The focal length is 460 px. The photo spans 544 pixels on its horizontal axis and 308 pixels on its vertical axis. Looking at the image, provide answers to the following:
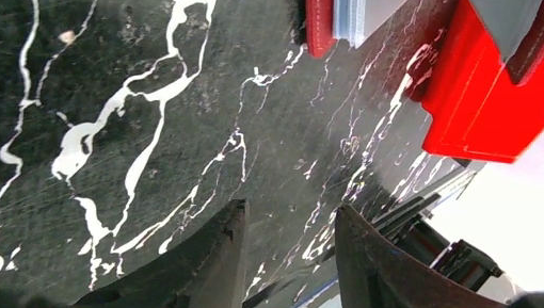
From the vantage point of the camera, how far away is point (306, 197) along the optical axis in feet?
0.992

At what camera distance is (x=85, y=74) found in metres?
0.125

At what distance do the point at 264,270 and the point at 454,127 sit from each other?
169mm

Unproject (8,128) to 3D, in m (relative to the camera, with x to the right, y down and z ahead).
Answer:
(-0.066, -0.006, 0.119)

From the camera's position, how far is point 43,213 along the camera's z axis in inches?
5.78

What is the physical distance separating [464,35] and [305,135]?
11.5cm

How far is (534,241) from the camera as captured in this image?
79.4cm

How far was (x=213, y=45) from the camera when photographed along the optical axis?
152 mm

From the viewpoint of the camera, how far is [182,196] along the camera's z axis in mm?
197

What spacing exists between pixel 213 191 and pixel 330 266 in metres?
0.314

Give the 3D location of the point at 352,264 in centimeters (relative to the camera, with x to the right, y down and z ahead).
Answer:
(1.8, 2.4, 9.9)

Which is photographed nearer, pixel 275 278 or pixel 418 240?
pixel 275 278

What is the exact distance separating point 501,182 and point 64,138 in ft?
2.728

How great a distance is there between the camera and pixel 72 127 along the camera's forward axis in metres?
0.133

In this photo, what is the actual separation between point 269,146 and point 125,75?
0.326 ft

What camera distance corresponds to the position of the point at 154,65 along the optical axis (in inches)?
5.51

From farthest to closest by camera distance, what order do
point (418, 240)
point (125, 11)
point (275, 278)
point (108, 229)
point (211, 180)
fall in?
1. point (418, 240)
2. point (275, 278)
3. point (211, 180)
4. point (108, 229)
5. point (125, 11)

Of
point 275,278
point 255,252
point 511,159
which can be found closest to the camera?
point 255,252

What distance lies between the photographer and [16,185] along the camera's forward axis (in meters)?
0.133

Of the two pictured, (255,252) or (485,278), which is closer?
(255,252)

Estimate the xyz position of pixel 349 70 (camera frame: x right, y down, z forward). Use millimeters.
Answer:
(39, -42, 231)

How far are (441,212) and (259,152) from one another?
2.220 feet

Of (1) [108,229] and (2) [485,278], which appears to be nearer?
(1) [108,229]
